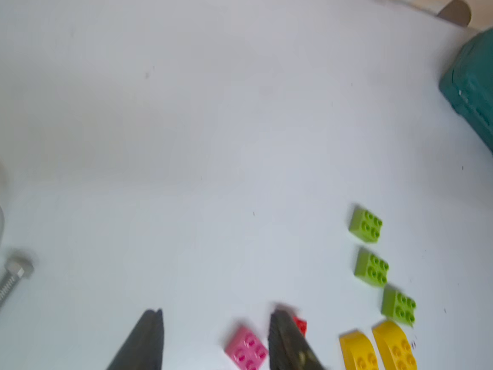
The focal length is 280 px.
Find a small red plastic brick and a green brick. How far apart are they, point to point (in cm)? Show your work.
Small red plastic brick: at (247, 351), depth ≈ 28.9 cm
Green brick: at (372, 267), depth ≈ 36.2 cm
Offset across the image ≈ 17.5 cm
Depth offset = 36.2 - 28.9 = 7.3 cm
Total distance = √(offset across the image² + depth offset²) = √(17.5² + 7.3²) = 19.0 cm
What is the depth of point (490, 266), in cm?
45.7
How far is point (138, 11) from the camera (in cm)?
37.4
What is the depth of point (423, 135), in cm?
48.7
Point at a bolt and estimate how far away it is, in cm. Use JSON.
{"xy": [18, 266], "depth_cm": 24.4}
